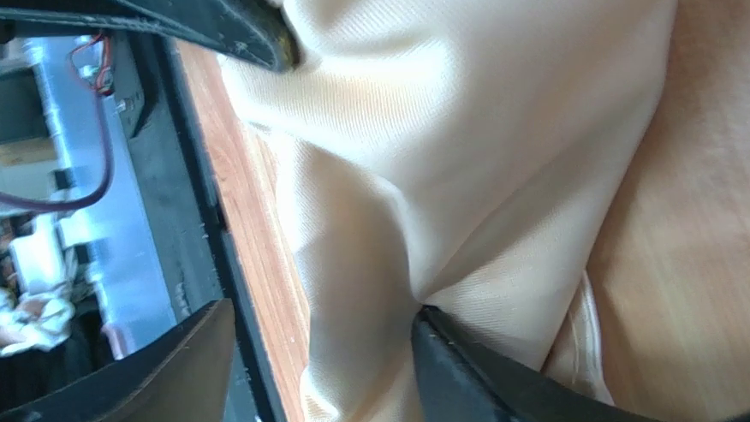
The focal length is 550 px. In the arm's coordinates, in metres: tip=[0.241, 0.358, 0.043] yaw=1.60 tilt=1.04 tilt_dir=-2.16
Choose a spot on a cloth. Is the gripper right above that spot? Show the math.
Cloth: at (455, 118)
Where the gripper would land: (411, 283)
Gap right in the image: about 0.050 m
Gap up in the image: about 0.057 m
Image right, in the arm's axes = (cos(yaw), sin(yaw)) = (cos(1.60), sin(1.60)) = (-0.029, 1.000)
Image up, in the arm's axes = (-sin(yaw), cos(yaw)) = (-1.000, -0.029)
Move = gap right * image right + gap up * image up = 0.050 * (-0.029, 1.000) + 0.057 * (-1.000, -0.029) = (-0.058, 0.048) m
Goal = tip + move = (0.241, 0.358) + (-0.058, 0.048) = (0.183, 0.406) m
Length of the move = sqrt((-0.058)^2 + 0.048^2) = 0.075 m
Lined up (within 0.02 m)? 0.075 >= 0.02, so no
